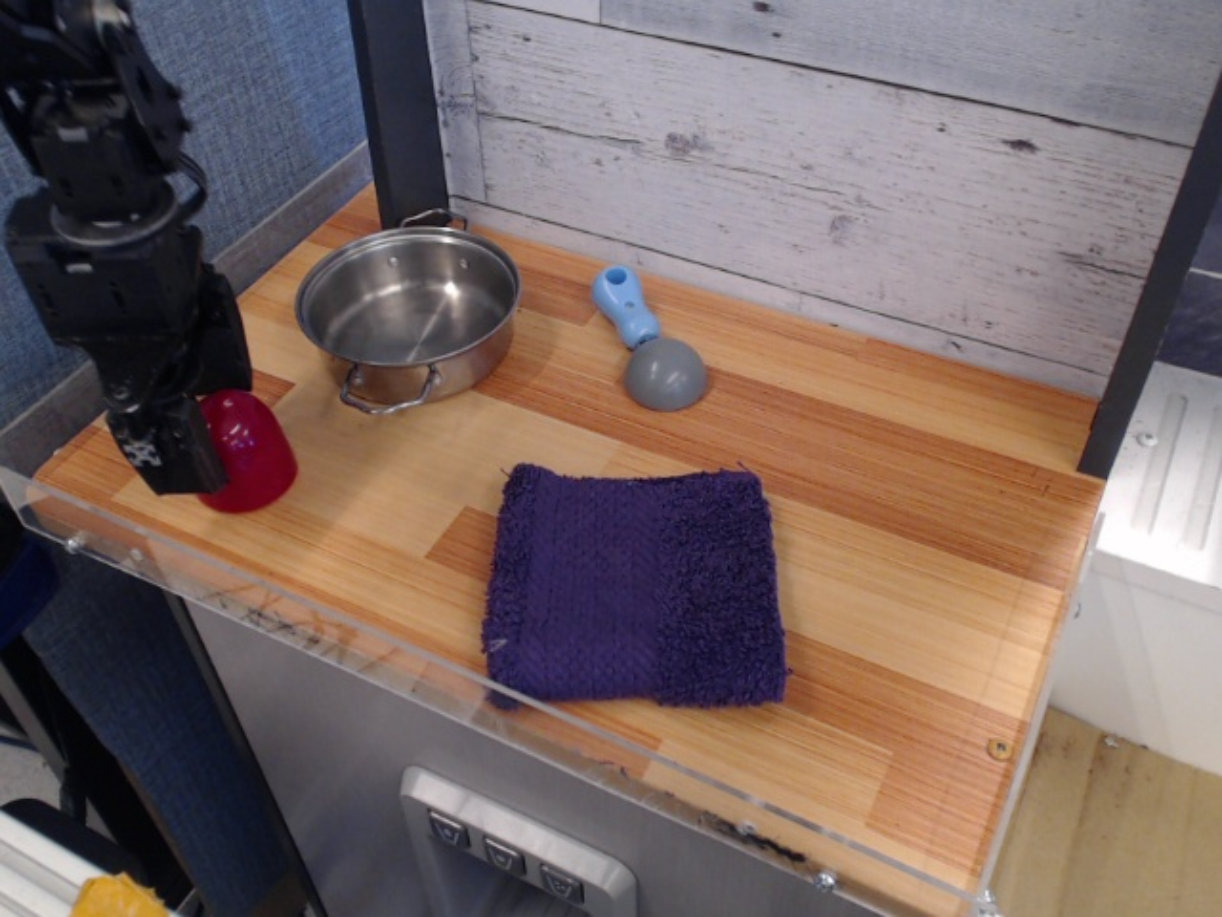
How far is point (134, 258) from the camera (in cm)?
38.5
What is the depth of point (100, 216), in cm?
37.6
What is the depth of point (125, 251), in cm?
37.7
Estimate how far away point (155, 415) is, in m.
0.403
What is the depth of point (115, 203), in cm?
37.3
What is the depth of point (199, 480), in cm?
44.2
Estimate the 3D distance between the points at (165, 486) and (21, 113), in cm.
14.3
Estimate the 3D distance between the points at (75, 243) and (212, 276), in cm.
8.1
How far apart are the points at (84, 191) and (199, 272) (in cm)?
8.4
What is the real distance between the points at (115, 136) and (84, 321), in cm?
7.7
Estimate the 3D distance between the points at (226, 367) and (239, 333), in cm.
1.6
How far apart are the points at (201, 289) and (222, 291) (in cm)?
0.8
